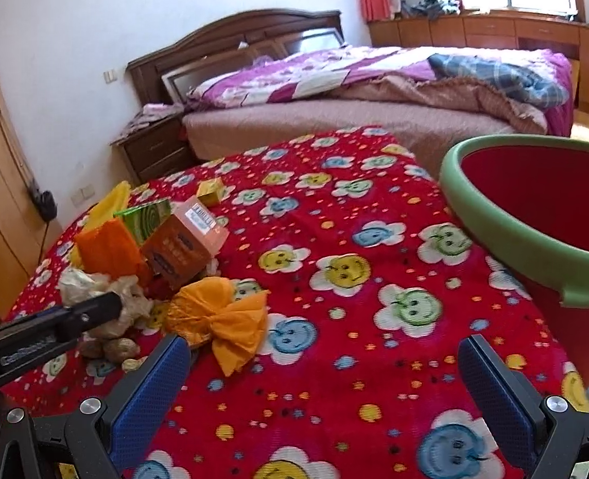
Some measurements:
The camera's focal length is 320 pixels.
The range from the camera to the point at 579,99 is 67 inches.
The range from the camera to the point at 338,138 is 17 inches.
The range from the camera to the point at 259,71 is 76 inches.
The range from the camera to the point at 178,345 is 4 inches.
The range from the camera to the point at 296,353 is 7 inches.
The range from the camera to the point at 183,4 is 72 inches.
